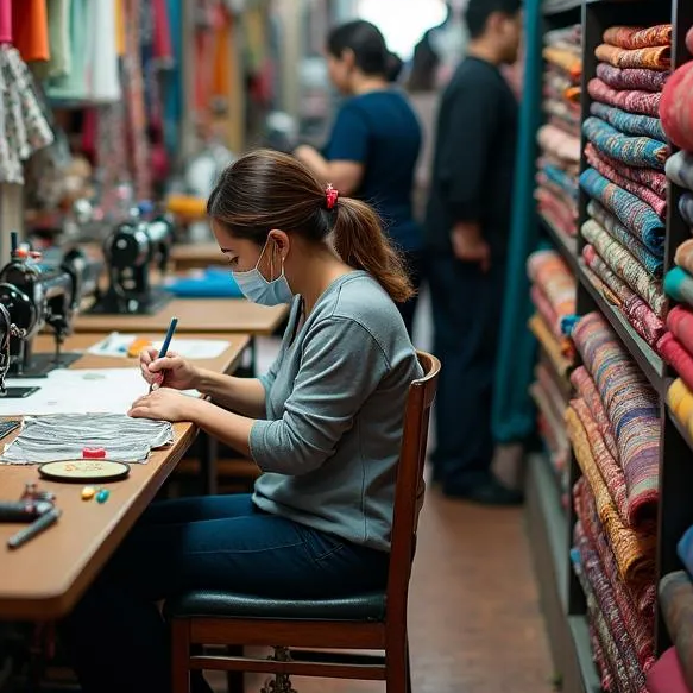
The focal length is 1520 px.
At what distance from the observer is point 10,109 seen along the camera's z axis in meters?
4.35

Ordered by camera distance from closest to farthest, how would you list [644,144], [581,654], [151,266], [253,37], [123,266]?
[644,144]
[581,654]
[123,266]
[151,266]
[253,37]

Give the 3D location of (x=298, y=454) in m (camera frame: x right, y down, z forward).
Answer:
(-0.09, 0.21, 2.98)

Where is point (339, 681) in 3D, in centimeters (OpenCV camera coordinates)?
(-2, 93, 423)

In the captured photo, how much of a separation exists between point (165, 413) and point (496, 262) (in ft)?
10.5

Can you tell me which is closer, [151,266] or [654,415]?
[654,415]

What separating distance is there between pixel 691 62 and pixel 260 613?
55.3 inches

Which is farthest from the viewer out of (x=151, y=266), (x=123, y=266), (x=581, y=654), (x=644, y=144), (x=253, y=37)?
(x=253, y=37)

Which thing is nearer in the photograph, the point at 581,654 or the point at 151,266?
the point at 581,654

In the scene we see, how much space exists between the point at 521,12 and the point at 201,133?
8.71 ft

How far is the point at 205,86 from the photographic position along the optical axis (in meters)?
8.35

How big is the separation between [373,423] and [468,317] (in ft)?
10.1

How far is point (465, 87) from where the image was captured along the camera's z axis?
583 cm

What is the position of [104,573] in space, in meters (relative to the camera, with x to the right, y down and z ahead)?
(-0.50, 0.47, 3.14)

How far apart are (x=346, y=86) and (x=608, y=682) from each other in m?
3.10

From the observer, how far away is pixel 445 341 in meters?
6.19

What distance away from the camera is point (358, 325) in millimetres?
2976

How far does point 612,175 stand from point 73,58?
2239mm

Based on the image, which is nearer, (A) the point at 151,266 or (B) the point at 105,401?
(B) the point at 105,401

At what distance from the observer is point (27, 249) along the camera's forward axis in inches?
142

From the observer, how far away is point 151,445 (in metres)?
2.86

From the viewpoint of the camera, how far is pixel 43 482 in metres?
2.62

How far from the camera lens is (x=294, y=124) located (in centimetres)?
1250
